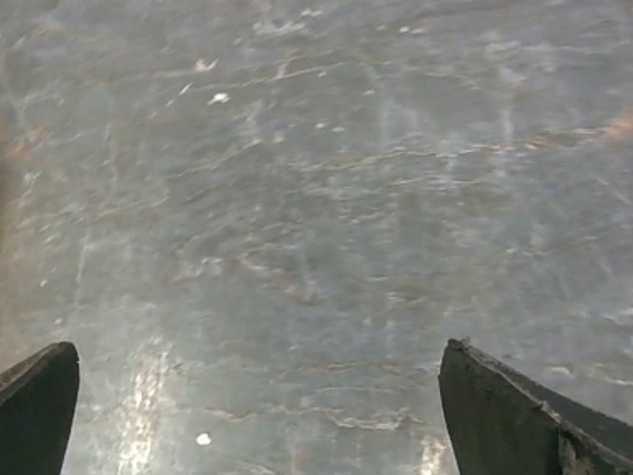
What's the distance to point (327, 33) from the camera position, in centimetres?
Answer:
Approximately 40.1 centimetres
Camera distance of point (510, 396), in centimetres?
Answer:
Approximately 11.2 centimetres
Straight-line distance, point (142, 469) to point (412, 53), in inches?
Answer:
Approximately 11.3 inches
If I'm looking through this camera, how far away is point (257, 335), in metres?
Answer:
Approximately 0.360 metres
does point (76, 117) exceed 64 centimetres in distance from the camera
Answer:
No
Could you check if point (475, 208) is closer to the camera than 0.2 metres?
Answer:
No
